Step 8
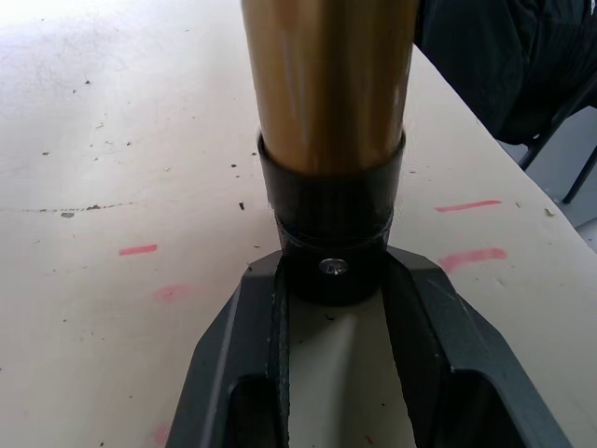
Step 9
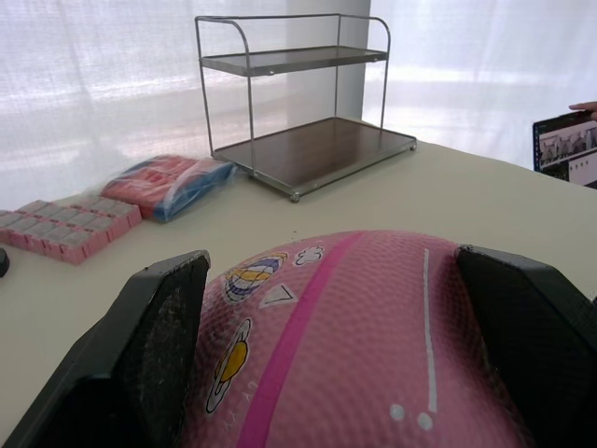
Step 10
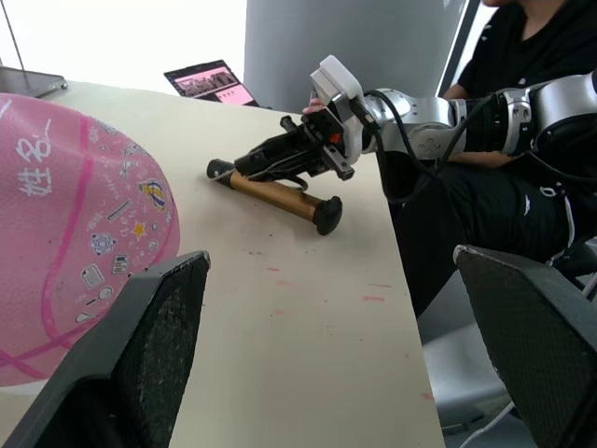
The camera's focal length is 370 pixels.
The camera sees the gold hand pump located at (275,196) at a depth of 430 millimeters.
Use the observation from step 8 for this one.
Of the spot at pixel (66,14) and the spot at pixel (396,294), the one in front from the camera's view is the spot at pixel (396,294).
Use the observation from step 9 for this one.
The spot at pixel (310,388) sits 64 millimeters from the camera.
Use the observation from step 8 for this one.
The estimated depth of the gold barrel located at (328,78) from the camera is 55 millimeters.
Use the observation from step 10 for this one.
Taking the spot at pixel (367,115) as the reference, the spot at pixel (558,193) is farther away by 533 millimeters.
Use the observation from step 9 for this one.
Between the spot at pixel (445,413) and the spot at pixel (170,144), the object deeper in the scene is the spot at pixel (170,144).
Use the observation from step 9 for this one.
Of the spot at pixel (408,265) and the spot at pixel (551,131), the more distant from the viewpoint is the spot at pixel (551,131).
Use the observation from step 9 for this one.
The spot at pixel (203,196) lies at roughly 501 millimeters from the camera.
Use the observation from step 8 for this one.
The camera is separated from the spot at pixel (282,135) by 63 millimeters.
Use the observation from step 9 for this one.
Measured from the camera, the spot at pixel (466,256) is 95 millimeters away.
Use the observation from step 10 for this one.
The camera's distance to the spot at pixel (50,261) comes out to 166 millimeters.
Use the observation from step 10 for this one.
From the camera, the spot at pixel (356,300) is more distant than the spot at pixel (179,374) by 261 millimeters.
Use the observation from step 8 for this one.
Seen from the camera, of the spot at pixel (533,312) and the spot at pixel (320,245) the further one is the spot at pixel (533,312).
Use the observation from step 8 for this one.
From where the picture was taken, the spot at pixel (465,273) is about 105 millimeters away.
